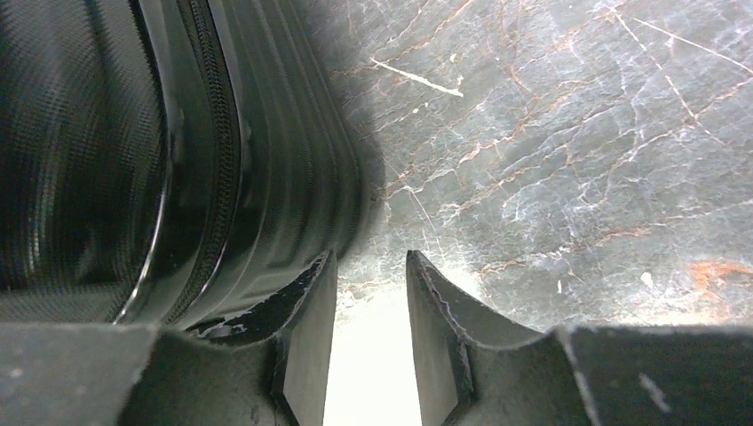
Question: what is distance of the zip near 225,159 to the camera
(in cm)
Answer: 12.5

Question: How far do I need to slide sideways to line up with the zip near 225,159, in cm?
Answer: 4.7 to the left

